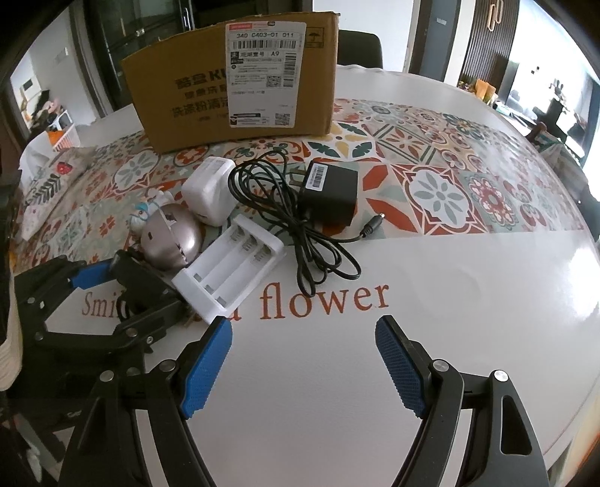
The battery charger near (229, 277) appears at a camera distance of 15.4 cm.
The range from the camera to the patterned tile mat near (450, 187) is 21.2 cm.
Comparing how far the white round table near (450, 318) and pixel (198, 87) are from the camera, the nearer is the white round table near (450, 318).
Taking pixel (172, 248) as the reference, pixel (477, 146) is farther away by 12.6 cm.
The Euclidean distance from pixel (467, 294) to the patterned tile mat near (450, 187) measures 12.7 cm.
